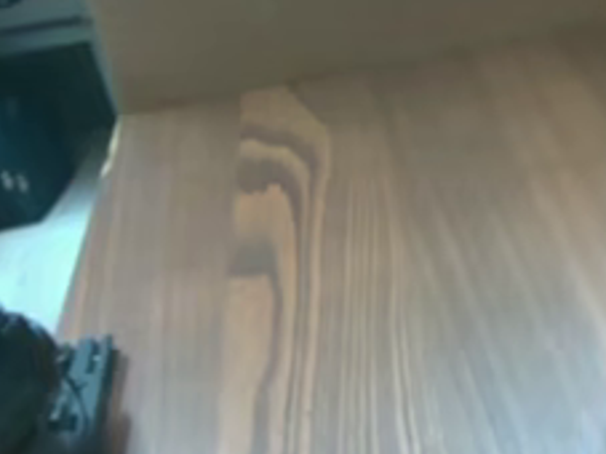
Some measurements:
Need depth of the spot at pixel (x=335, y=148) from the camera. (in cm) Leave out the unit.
88.5

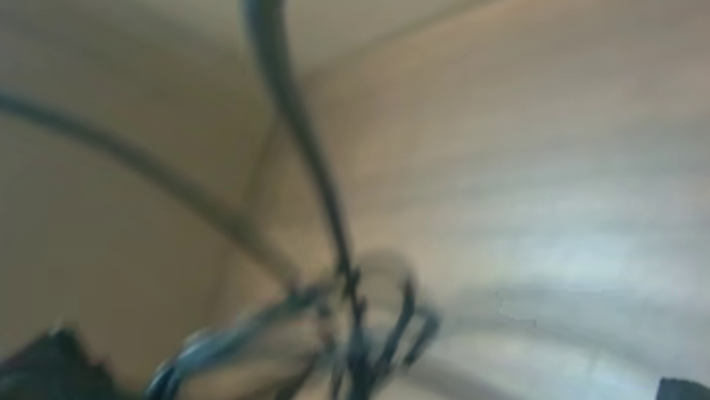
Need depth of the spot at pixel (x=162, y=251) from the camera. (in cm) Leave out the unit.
103.0

